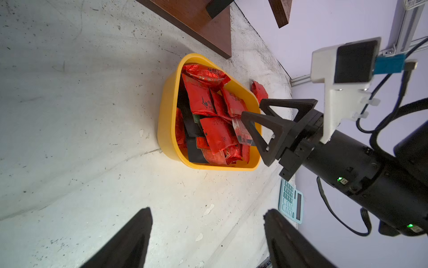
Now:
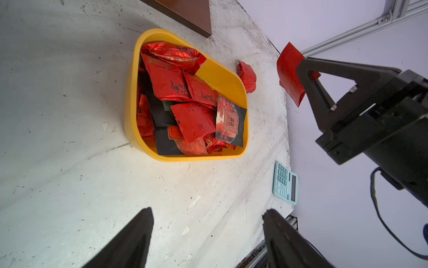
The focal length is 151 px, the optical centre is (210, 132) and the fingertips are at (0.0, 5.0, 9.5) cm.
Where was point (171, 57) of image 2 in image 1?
[203, 77]
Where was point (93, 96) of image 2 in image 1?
[135, 105]
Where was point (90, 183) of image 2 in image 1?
[126, 182]
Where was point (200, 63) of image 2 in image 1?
[224, 83]
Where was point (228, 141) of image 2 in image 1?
[243, 154]
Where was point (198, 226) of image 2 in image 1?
[210, 234]
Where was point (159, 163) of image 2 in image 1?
[182, 169]
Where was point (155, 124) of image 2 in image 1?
[187, 134]
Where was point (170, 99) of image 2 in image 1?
[200, 113]
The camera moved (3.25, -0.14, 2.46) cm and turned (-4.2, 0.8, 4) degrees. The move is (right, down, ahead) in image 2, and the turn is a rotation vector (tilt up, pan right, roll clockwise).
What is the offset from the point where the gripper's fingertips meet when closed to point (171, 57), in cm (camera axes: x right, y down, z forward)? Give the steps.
Same point in image 1: (203, 77)
Lens distortion: small
Without the rotation = (203, 77) rotated by (4.2, -0.8, -4) degrees = (196, 65)
Disparity in x = 196 − 171 = 25 px
Pixels from centre = 196 − 210 = -14 px
Depth = (focal length × move right − pixels from centre × move ahead) / disparity = (151 × 3.25 − (-14) × 2.46) / 25 = (490.75 − (-34.44)) / 25 = 525.19 / 25 = 21.0 cm
Right of the camera ≈ -5.4 cm
Down from the camera ≈ -9.7 cm
From the fingertips = (right, down, depth) − fingertips = (-5.4, -9.7, 21.0) − (0.0, 5.0, 9.5) = (-5.4, -14.7, 11.5) cm
Would closing now pinch that exact spot? no
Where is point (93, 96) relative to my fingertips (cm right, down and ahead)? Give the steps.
Same point in image 1: (135, 105)
Lens distortion: small
Without the rotation = (135, 105) rotated by (4.2, -0.8, -4) degrees = (129, 99)
Disparity in x = 129 − 93 = 36 px
Pixels from centre = 129 − 210 = -81 px
Depth = (focal length × move right − pixels from centre × move ahead) / disparity = (151 × 3.25 − (-81) × 2.46) / 36 = (490.75 − (-199.26)) / 36 = 690.01 / 36 = 19.2 cm
Right of the camera ≈ -14.9 cm
Down from the camera ≈ -4.3 cm
From the fingertips = (right, down, depth) − fingertips = (-14.9, -4.3, 19.2) − (0.0, 5.0, 9.5) = (-14.9, -9.3, 9.7) cm
Would closing now pinch that exact spot? no
